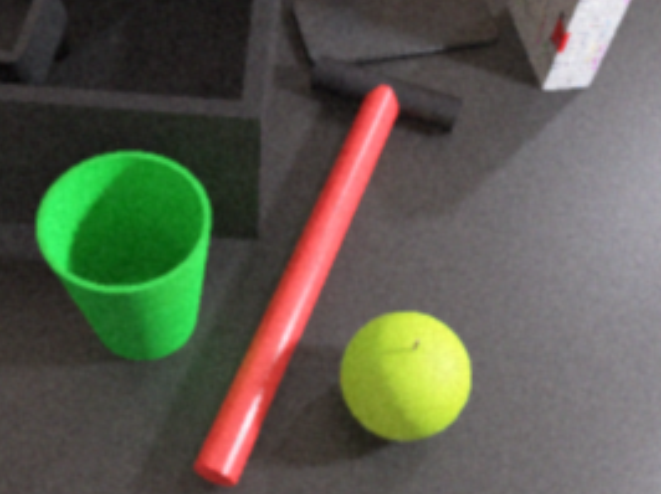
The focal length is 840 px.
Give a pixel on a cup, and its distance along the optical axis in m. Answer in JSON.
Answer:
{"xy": [130, 244], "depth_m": 0.519}

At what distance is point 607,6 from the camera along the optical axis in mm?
605

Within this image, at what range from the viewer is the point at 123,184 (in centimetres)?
48.1

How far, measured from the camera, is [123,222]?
0.503 m

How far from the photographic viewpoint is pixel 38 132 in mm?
484

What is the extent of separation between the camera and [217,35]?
0.669 meters

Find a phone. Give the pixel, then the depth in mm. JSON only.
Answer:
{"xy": [393, 23], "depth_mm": 685}
